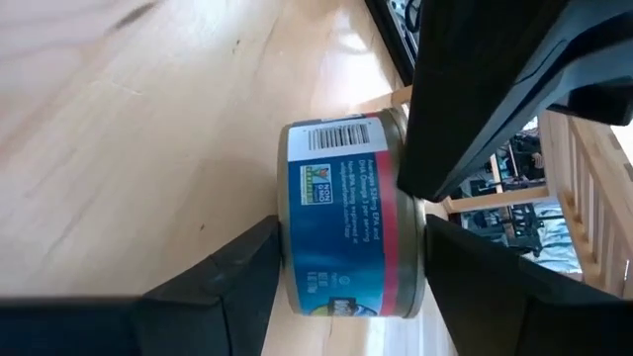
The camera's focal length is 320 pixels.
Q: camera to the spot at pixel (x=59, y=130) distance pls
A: The camera is 8.0 centimeters from the spot at pixel (x=59, y=130).
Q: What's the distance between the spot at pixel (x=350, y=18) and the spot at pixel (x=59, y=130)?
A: ~25.4 centimeters
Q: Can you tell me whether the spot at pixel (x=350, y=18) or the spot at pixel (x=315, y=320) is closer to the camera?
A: Should be the spot at pixel (x=315, y=320).
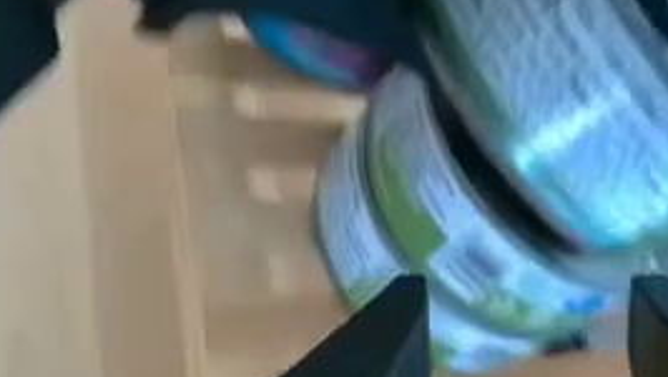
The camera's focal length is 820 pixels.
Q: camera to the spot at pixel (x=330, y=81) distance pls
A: The camera is 25.5 centimeters from the spot at pixel (x=330, y=81).
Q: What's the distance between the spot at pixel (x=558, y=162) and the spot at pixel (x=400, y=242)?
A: ~6.3 centimeters
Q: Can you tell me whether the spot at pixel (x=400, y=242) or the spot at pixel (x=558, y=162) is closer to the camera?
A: Should be the spot at pixel (x=558, y=162).
